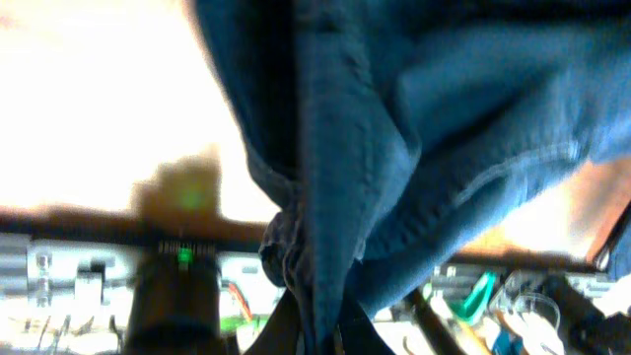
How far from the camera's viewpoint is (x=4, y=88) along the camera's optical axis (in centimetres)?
19.1

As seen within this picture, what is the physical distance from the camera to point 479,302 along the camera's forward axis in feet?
1.406

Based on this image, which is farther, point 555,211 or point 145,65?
point 555,211

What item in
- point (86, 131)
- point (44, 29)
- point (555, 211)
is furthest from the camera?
point (555, 211)

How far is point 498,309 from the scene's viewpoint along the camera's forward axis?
17.73 inches

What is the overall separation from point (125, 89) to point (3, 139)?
0.082 metres

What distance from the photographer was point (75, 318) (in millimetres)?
231

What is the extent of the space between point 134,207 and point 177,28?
139 millimetres

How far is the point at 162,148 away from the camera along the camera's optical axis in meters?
0.234

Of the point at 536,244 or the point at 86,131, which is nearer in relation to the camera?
the point at 86,131

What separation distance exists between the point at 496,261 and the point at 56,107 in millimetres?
493

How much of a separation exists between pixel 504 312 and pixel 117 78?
534 mm

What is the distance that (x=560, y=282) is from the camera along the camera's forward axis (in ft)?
1.476

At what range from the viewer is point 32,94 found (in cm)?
19.6

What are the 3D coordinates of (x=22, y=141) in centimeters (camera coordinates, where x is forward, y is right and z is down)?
(20.6, -19.3, -2.4)

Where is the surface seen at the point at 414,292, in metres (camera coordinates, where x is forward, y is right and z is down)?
(0.372, 0.113, 0.133)

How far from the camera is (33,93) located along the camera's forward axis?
196mm
